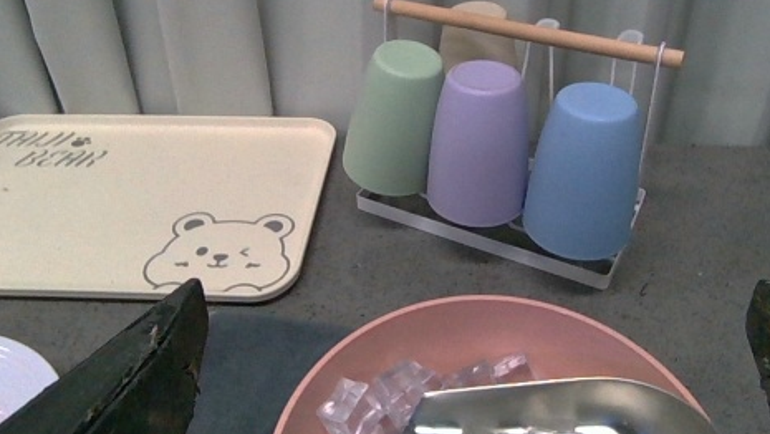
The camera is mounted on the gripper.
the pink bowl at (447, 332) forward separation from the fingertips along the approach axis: 0.19m
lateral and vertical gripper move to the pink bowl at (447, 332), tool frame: right: 0.01m, down: 0.20m
